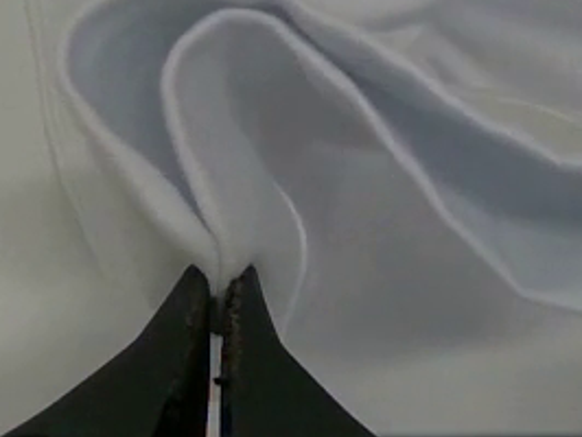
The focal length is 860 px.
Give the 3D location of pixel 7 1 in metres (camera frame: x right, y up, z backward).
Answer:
(-0.107, 0.082, -0.315)

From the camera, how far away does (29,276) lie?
304 millimetres

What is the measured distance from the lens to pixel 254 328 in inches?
4.36

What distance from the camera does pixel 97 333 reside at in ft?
1.03

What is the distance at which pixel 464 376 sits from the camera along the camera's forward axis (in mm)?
378

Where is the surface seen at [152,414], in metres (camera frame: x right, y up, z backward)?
(-0.014, -0.019, -0.084)

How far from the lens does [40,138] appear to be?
1.027 feet

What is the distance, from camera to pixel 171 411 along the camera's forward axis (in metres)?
0.09

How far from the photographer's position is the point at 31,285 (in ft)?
1.00

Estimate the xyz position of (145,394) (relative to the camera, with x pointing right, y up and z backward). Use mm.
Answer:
(-15, -18, -89)

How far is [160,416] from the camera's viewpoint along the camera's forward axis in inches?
3.27

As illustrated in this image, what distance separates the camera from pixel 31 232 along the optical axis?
30.7cm
